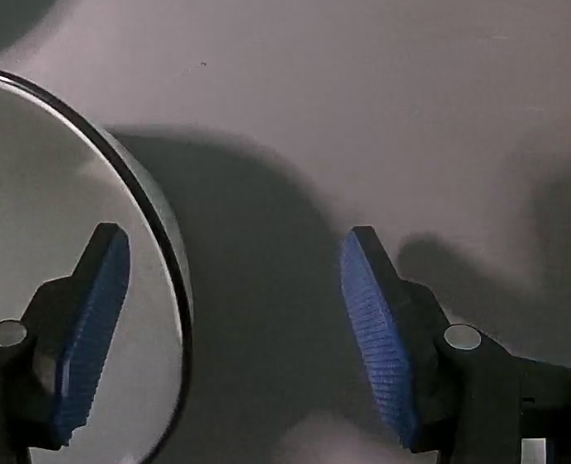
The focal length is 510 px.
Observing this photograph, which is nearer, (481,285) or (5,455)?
(5,455)

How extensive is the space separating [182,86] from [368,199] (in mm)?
67

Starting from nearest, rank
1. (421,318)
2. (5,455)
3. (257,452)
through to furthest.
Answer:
(5,455) → (421,318) → (257,452)

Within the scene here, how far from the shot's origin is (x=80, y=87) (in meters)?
0.153

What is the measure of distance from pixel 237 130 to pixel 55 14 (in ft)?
0.246

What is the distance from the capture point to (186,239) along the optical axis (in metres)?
0.161

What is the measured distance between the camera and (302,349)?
16.5cm

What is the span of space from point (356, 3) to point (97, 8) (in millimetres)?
84

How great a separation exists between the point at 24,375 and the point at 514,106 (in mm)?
148

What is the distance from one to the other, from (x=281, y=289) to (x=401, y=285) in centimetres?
6.8

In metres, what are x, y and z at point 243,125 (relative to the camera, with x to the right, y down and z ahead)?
(-0.013, -0.032, 0.152)

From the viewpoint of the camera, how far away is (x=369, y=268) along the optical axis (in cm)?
10.3

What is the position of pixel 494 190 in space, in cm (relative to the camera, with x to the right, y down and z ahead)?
(6.5, -1.0, 15.1)

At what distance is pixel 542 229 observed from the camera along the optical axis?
0.152 m

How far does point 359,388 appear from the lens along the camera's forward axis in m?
0.167

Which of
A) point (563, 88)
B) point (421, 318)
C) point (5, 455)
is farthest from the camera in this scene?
point (563, 88)

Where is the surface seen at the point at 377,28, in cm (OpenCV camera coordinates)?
(2.9, -6.0, 14.4)

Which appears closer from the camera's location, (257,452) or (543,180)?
(543,180)

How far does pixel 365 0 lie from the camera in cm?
14.3

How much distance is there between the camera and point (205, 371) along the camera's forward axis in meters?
0.169

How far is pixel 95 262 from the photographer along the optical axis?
0.321 feet

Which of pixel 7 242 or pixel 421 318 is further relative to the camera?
pixel 7 242

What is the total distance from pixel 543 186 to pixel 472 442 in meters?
0.111
